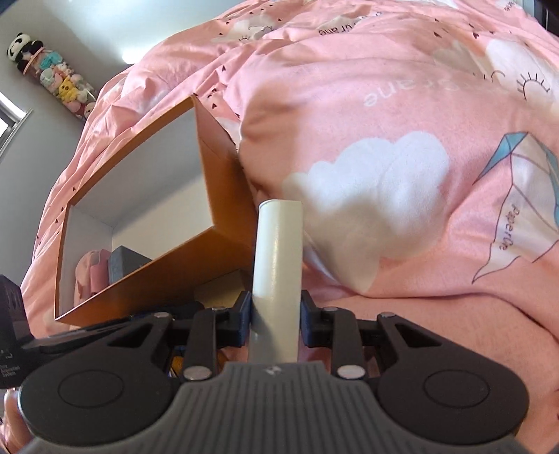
Measured from the camera, the closer of pixel (76, 255) and pixel (288, 244) is pixel (288, 244).
The Euclidean distance from pixel (288, 244) to pixel (76, 255) measures 38.7 cm.
The z-distance from the camera to pixel (461, 58) is 19.3 cm.
The vector from pixel (371, 29) to pixel (410, 118) has a length of 24.8 cm.
Of pixel (371, 29) and pixel (410, 118), the shallower in depth is pixel (410, 118).
In the real scene, pixel (461, 58) and pixel (265, 128) are separated by 27.1 cm, point to point.
Of the two, pixel (265, 128) and pixel (330, 267), the one nearest the camera is pixel (330, 267).
